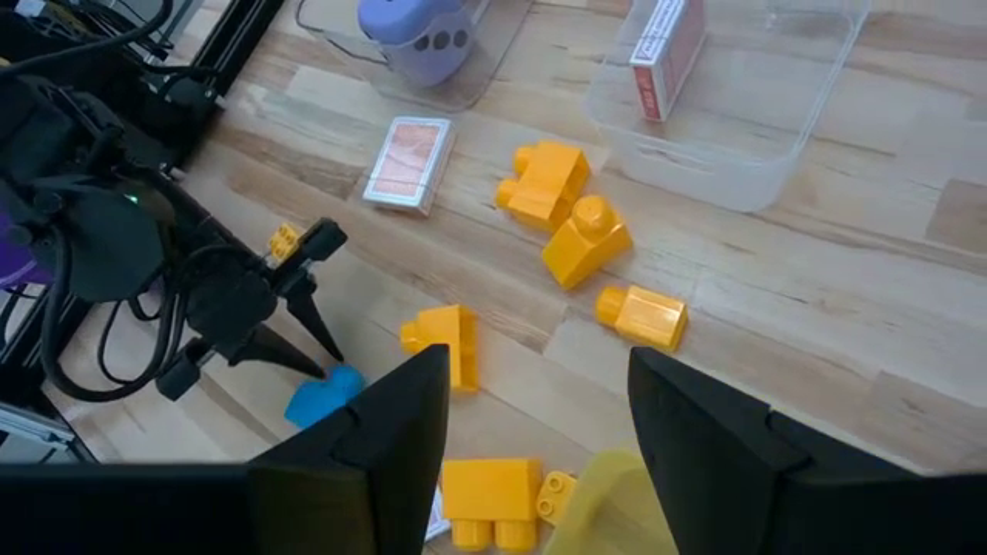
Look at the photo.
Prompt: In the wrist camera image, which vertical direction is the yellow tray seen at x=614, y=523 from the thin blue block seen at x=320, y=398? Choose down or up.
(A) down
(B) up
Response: A

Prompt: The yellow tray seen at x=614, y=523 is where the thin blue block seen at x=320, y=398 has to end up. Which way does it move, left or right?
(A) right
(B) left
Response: A

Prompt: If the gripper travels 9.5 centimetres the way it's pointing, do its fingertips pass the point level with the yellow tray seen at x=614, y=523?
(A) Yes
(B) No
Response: B

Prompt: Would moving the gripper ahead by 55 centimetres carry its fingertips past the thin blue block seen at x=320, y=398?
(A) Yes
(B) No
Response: A

